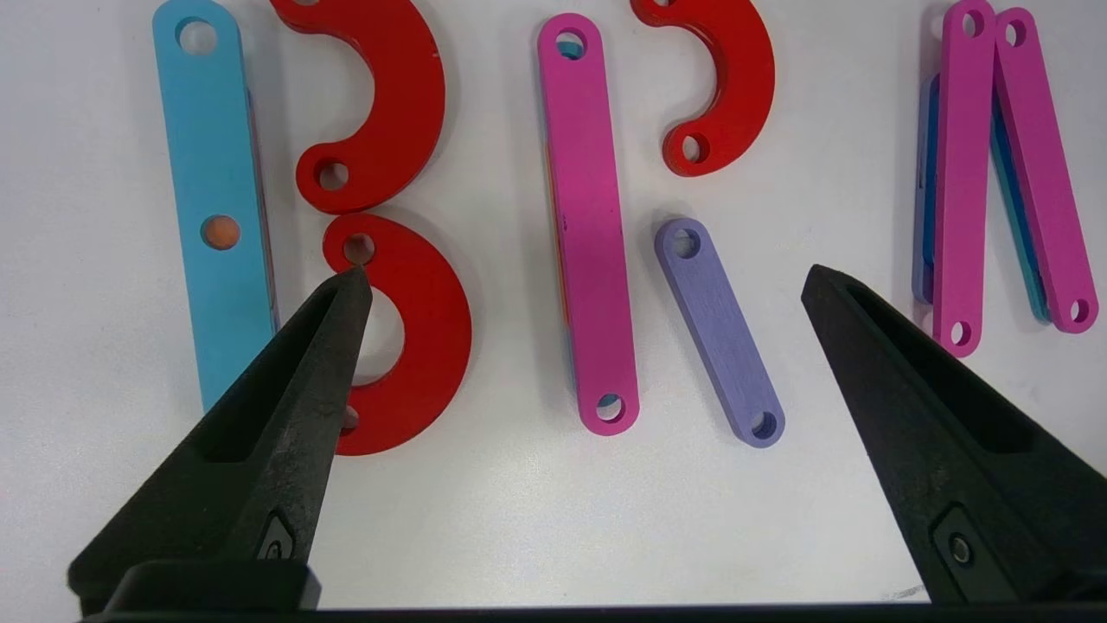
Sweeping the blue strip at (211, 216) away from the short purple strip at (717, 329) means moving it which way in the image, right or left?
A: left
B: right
A
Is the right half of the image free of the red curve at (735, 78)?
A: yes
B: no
B
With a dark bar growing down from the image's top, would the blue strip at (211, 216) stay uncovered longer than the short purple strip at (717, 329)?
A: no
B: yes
A
